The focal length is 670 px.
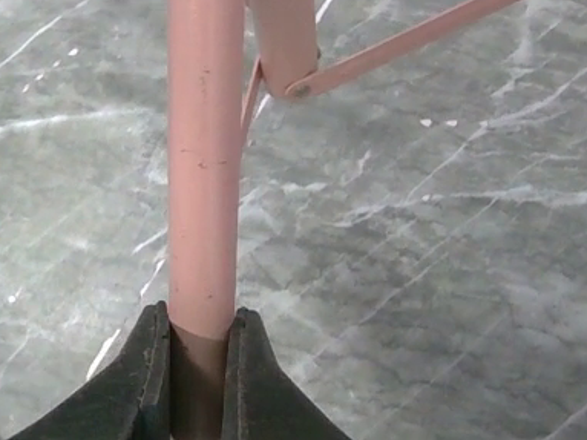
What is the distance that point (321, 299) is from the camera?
0.269 m

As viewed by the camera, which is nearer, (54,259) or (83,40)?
(54,259)

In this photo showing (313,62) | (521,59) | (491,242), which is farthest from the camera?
(521,59)

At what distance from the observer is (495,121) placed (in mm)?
293

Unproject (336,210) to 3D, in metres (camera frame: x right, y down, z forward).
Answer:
(0.017, -0.004, 0.283)

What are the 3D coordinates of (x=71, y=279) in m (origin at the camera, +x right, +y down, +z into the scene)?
(-0.096, 0.026, 0.279)

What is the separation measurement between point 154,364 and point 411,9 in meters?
0.256

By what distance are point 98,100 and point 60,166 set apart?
1.47 inches

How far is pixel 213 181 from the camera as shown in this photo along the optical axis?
4.55 inches

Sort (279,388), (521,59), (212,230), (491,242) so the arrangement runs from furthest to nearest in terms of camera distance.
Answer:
(521,59) → (491,242) → (212,230) → (279,388)

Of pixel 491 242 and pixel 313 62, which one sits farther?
pixel 491 242

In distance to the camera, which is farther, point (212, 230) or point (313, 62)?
point (313, 62)

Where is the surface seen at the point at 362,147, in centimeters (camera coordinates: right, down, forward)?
(2.9, -3.1, 29.3)

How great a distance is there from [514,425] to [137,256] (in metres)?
0.162

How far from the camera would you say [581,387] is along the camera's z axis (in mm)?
251

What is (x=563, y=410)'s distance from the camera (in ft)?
0.813

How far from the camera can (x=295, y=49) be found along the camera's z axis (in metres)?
0.223

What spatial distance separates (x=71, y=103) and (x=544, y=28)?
8.67 inches

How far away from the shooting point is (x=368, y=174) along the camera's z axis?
28.8 centimetres

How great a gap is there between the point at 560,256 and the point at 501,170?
0.138 feet

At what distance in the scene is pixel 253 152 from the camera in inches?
11.64

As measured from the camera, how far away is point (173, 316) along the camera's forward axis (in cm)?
12.5

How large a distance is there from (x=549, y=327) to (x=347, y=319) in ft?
0.249
